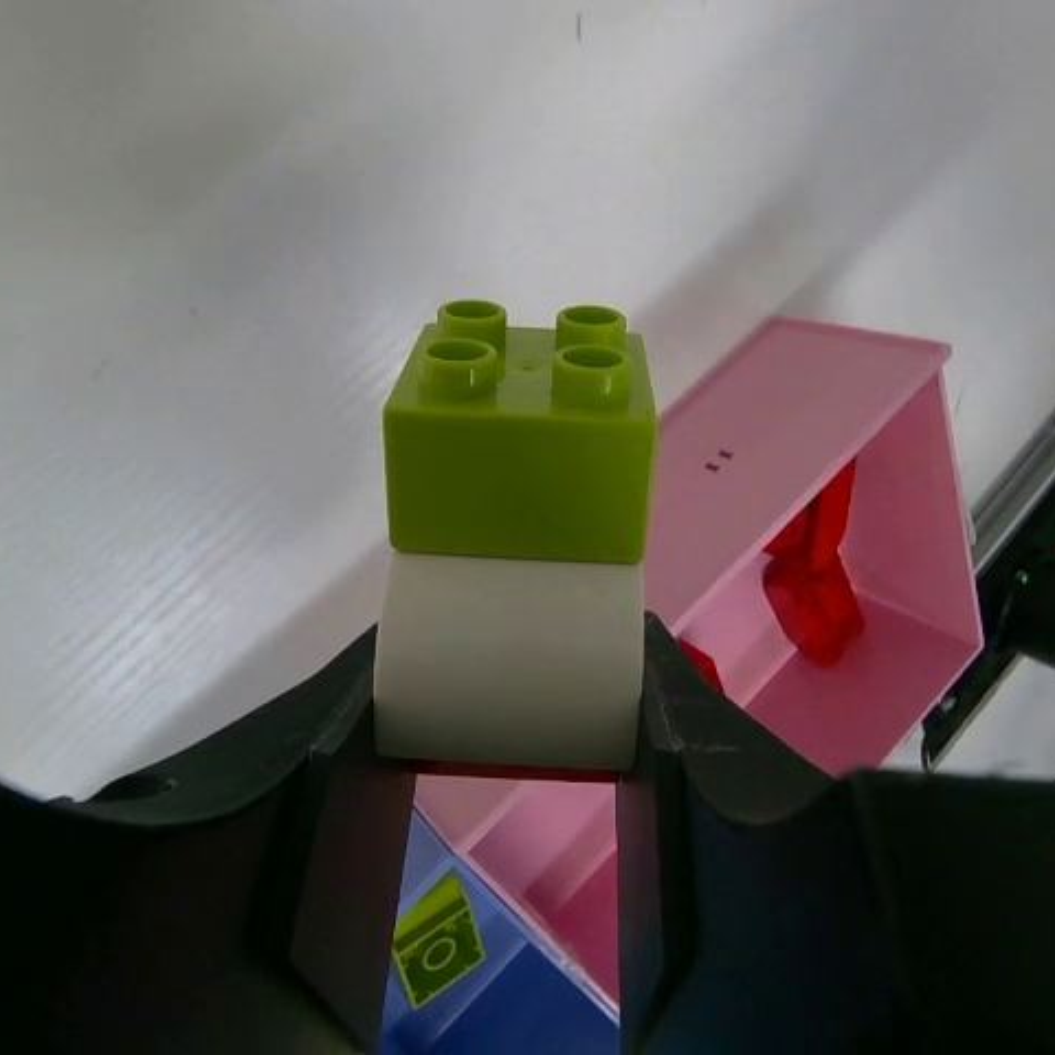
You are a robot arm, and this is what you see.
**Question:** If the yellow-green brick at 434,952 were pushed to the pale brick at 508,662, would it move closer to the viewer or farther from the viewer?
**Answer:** Closer

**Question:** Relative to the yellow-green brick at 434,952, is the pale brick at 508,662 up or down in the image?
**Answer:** Up

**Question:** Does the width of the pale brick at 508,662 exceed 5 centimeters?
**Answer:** Nope

